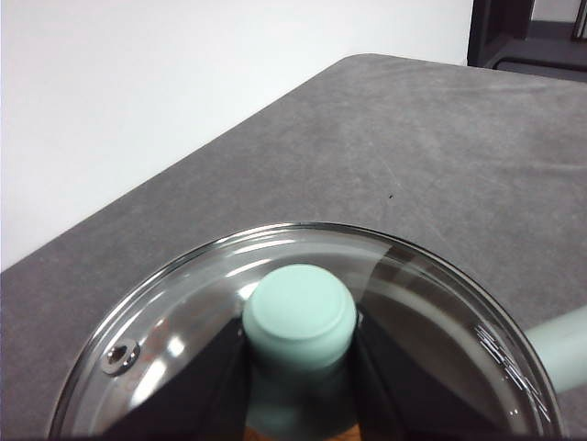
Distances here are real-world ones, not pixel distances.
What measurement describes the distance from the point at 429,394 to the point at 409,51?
1.036 metres

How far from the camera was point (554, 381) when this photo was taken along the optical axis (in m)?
0.177

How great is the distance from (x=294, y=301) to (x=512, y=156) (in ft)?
1.515

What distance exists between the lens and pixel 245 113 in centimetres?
64.8

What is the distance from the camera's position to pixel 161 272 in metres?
0.179

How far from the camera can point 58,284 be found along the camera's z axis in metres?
0.419

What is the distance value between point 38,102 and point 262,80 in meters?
0.325

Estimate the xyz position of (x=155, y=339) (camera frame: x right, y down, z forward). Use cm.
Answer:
(-5.8, 4.7, 16.7)

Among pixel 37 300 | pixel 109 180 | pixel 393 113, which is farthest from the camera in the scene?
pixel 393 113

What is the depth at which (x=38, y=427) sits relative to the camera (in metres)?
0.305

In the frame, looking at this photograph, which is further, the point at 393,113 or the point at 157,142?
the point at 393,113

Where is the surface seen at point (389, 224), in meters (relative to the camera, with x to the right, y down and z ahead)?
(0.091, 0.004, 0.424)

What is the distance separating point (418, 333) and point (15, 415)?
1.040 feet

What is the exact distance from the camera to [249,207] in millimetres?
476

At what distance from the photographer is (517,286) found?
13.68 inches

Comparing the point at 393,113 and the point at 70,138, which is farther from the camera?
the point at 393,113

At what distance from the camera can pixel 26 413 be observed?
0.315 metres
